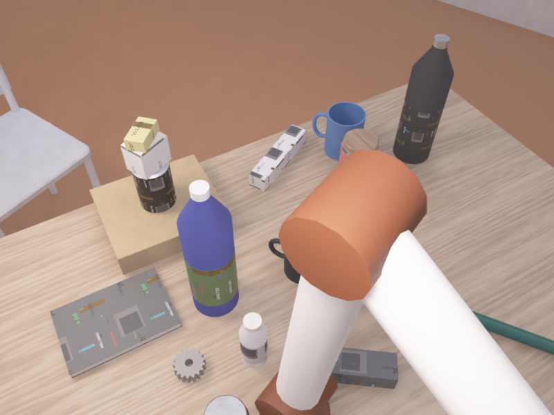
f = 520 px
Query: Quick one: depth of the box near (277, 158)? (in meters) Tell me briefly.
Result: The box near (277, 158) sits about 1.208 metres away.
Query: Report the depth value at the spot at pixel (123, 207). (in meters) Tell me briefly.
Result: The depth is 1.084 metres.
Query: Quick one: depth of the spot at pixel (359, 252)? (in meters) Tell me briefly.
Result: 0.375 metres or so.
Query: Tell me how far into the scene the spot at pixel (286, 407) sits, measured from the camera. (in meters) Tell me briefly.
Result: The depth is 0.727 metres.
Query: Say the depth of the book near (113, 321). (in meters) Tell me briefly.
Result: 0.956 metres or so.
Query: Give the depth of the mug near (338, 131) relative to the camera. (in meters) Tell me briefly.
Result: I'd say 1.190 metres.
